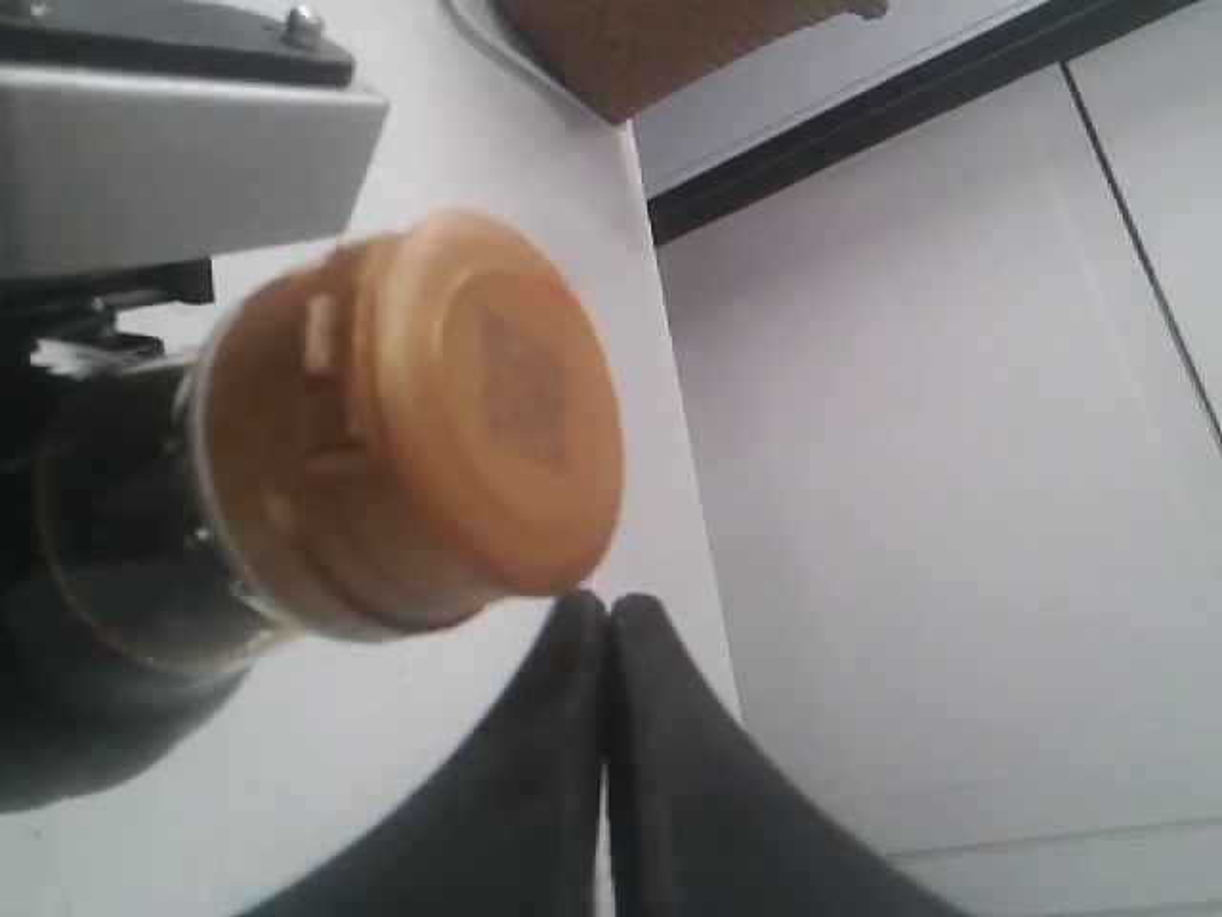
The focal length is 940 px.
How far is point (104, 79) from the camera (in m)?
0.10
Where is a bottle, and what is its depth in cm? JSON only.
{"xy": [384, 457], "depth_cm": 8.0}
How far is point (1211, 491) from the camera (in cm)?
97.0
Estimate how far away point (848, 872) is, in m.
0.06
